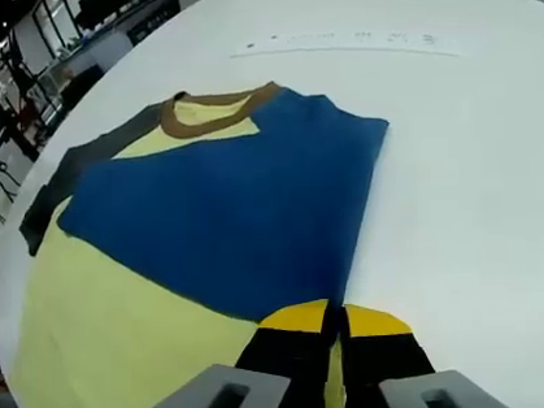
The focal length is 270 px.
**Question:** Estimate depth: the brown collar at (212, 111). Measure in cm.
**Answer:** The brown collar at (212, 111) lies at roughly 24.9 cm from the camera.

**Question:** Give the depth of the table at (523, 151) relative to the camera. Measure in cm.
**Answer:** From the lens, the table at (523, 151) is about 12.7 cm away.

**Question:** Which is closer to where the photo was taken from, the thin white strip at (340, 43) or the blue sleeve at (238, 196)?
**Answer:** Of the thin white strip at (340, 43) and the blue sleeve at (238, 196), nearest the camera position is the blue sleeve.

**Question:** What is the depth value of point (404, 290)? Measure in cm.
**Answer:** Relative to the camera, point (404, 290) sits at a depth of 11.9 cm.

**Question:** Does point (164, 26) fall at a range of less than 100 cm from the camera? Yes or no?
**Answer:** yes

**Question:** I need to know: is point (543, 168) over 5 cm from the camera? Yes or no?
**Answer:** yes

